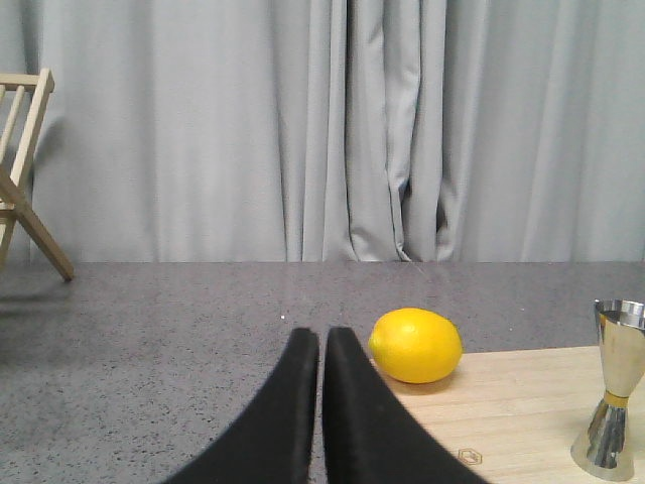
(1) Which is nearer to the camera, would you say: the lemon at [415, 346] or the spot at pixel [631, 16]?
Solution: lemon at [415, 346]
(2) What's the distance to the spot at pixel [191, 388] from the camera position? In centimeters, please. Number only.
Solution: 45.0
(3) Give the depth of the spot at pixel [532, 358] relative to the camera. In centimeters, please. Number only.
Solution: 50.2
(4) Tell me which of the spot at pixel [607, 50] and the spot at pixel [571, 452] is more distant from the lens.
Solution: spot at pixel [607, 50]
(5) How far away from the viewer does the spot at pixel [464, 390] sit? In centimeters, please. Number only.
Solution: 43.7
(6) How far do you reckon the spot at pixel [191, 388] is from the lemon at [415, 346]? In centimeters, please. Number only.
Solution: 20.4
(7) Depth estimate for the spot at pixel [341, 416], please. In centimeters, please. Number only.
Solution: 8.4
